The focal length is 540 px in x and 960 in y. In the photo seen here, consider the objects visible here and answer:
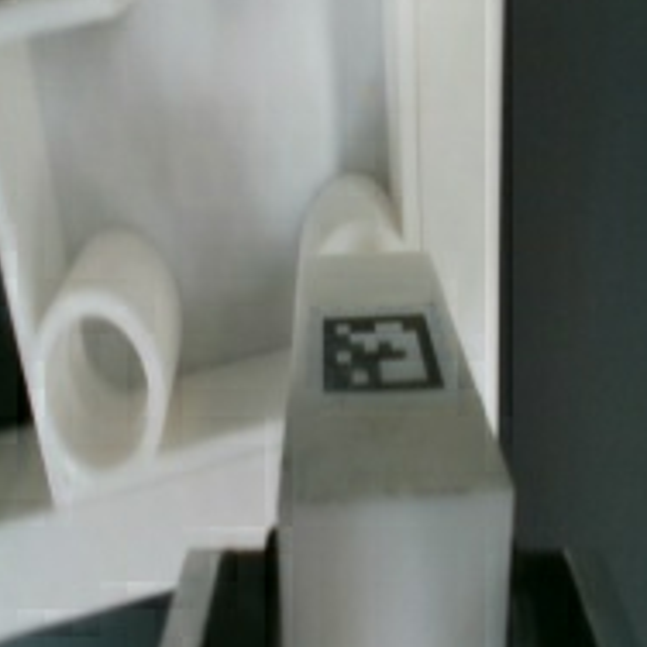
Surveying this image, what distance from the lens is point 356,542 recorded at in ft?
0.231

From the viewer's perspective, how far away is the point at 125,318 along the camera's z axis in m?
0.143

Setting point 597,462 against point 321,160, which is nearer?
point 321,160

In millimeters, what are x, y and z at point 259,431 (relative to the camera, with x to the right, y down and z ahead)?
(-18, 17, 155)

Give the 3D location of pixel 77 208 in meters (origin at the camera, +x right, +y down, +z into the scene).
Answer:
(-0.071, -0.019, 0.162)

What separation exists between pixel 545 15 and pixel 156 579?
0.148 metres

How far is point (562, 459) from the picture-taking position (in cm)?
19.6

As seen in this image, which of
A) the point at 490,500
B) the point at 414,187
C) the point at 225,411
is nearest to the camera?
the point at 490,500

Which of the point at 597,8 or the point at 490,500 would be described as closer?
the point at 490,500

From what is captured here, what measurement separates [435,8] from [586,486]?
12.7 centimetres

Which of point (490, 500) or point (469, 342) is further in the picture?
point (469, 342)

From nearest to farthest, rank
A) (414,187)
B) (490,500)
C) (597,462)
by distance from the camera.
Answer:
(490,500), (414,187), (597,462)

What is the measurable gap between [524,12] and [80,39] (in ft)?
0.413

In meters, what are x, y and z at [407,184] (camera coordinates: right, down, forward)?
(0.022, -0.020, 0.139)

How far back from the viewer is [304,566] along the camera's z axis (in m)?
0.071

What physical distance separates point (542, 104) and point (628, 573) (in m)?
0.117

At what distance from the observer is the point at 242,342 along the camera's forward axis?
0.176 meters

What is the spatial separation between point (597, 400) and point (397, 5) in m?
0.116

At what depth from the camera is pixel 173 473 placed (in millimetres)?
157

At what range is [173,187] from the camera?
163 millimetres

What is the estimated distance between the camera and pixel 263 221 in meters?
0.167

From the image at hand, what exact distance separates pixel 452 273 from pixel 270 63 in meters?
0.062

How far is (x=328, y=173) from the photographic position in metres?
0.164
